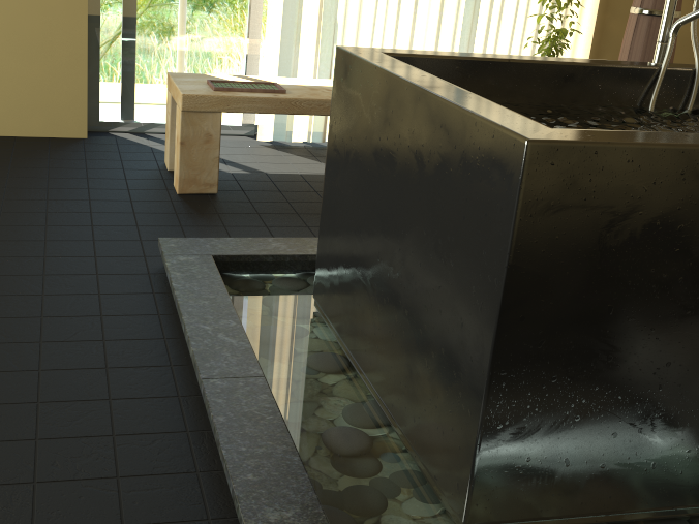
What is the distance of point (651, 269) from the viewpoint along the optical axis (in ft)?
5.15

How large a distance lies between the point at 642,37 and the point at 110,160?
2425 millimetres

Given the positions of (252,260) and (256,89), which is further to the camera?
(256,89)

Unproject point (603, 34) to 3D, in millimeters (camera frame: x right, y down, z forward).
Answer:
(1340, -1205, 4939)

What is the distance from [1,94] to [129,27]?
694 millimetres

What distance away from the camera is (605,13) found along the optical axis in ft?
16.1

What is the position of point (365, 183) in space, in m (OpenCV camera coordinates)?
(0.04, -0.18, 2.15)

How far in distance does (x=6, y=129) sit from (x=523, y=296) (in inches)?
133

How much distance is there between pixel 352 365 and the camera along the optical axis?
90.3 inches

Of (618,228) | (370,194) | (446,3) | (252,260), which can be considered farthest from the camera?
(446,3)

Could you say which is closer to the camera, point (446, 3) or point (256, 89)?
point (256, 89)

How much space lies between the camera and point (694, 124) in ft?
7.83

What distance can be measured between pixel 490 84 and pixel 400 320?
0.81m

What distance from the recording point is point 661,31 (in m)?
2.57

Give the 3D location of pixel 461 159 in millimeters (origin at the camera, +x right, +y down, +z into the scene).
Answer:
(199, -182, 1646)

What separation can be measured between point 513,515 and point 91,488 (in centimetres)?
78

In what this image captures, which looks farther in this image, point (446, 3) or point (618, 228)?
point (446, 3)

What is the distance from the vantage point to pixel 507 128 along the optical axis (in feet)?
4.88

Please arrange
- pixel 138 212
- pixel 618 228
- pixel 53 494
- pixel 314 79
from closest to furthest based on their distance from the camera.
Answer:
pixel 618 228 → pixel 53 494 → pixel 138 212 → pixel 314 79

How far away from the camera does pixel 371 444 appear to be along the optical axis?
6.39ft

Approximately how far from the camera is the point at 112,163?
12.9ft

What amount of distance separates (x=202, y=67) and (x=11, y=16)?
943 mm

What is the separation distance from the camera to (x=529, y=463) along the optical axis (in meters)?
1.64
